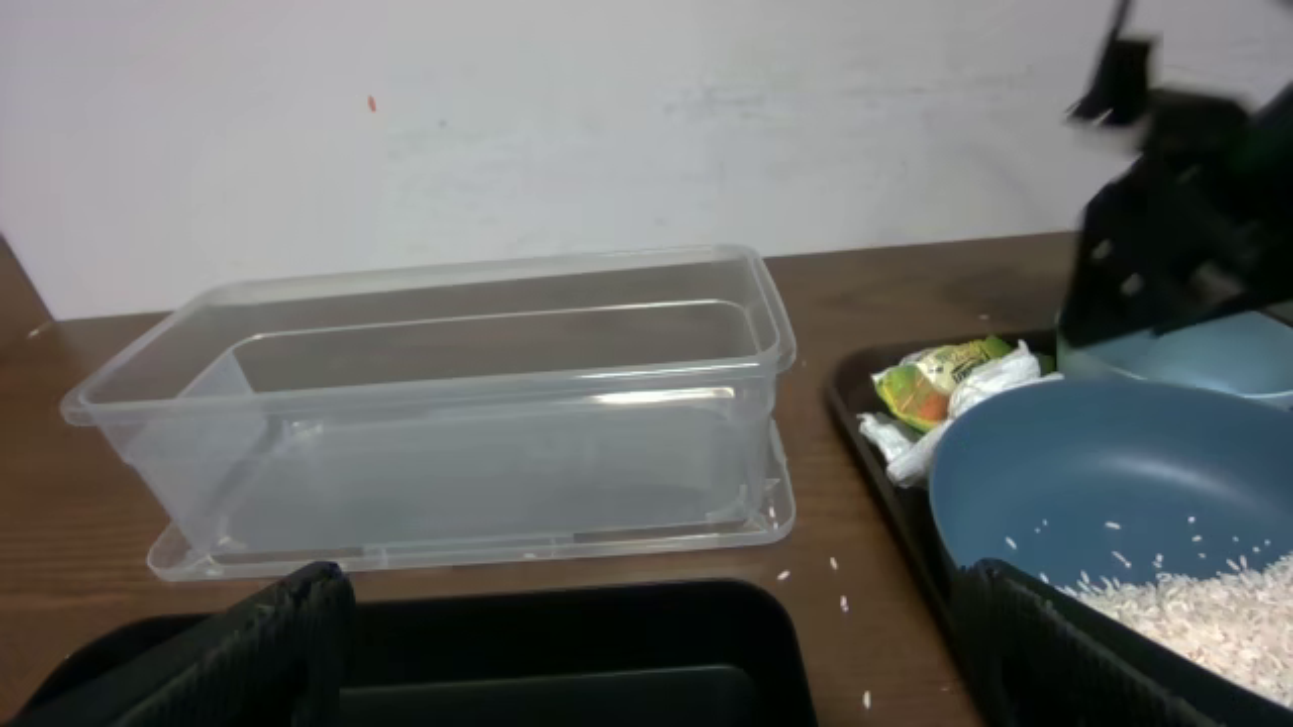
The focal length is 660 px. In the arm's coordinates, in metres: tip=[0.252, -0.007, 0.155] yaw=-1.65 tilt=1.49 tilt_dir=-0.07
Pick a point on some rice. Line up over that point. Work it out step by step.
Rice: at (1219, 618)
Going straight down, the gripper lands: below the picture
Offset right in the picture: about 0.214 m
Offset up in the picture: about 0.104 m
Picture right, in the arm's axes = (cos(yaw), sin(yaw)) = (cos(-1.65), sin(-1.65)) = (-0.079, -0.997)
Picture up, in the arm's axes = (-sin(yaw), cos(yaw)) = (0.997, -0.079)
Move = offset right * picture right + offset up * picture up = 0.214 * (-0.079, -0.997) + 0.104 * (0.997, -0.079) = (0.087, -0.222) m
Target = tip + move = (0.252, -0.007) + (0.087, -0.222) = (0.339, -0.229) m
Distance to move = sqrt(0.087^2 + (-0.222)^2) = 0.238 m
Lined up before moving (within 0.02 m)? 0.238 >= 0.02, so no
